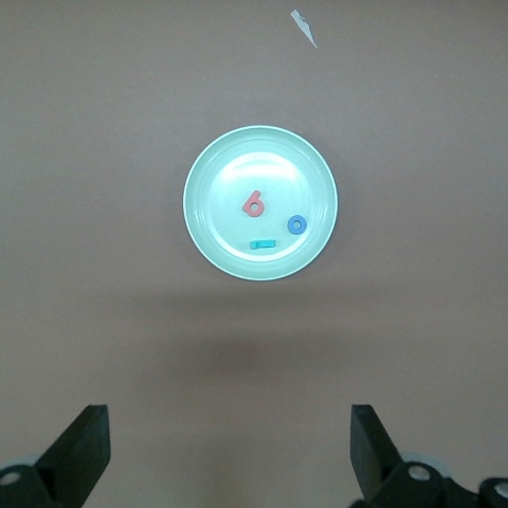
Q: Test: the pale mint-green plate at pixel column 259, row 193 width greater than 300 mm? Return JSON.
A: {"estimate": false}
